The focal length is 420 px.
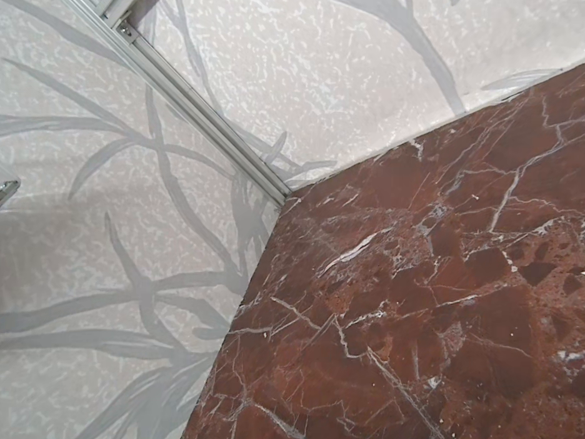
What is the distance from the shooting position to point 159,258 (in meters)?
0.693

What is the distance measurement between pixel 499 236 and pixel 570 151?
11.1 cm

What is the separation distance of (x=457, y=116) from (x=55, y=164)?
1.844 ft

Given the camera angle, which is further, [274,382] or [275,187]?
[275,187]

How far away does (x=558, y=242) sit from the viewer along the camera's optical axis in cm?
34.2

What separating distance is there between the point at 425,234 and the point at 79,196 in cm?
47.7

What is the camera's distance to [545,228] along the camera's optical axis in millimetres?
359

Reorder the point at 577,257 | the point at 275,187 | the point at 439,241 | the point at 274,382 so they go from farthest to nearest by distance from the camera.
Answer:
the point at 275,187
the point at 274,382
the point at 439,241
the point at 577,257

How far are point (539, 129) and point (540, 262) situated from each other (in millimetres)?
175

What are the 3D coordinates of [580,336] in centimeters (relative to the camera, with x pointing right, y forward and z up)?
(21.4, 28.3, -8.2)

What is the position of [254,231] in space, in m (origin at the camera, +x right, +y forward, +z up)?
(-0.066, 0.821, -0.023)

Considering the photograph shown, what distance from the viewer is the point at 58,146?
0.637 m

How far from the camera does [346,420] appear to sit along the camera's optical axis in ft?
1.300

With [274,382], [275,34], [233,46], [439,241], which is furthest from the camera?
[233,46]

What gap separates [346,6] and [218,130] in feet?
1.063

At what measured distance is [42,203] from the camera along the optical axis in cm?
61.0

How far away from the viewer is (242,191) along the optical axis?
2.699 ft

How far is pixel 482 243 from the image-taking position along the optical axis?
404 millimetres

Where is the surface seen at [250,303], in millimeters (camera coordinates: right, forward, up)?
(-60, 667, -122)

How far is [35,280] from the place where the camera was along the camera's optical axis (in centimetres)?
58.2

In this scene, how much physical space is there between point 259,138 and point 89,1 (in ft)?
1.019

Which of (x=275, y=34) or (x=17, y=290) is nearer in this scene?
(x=17, y=290)
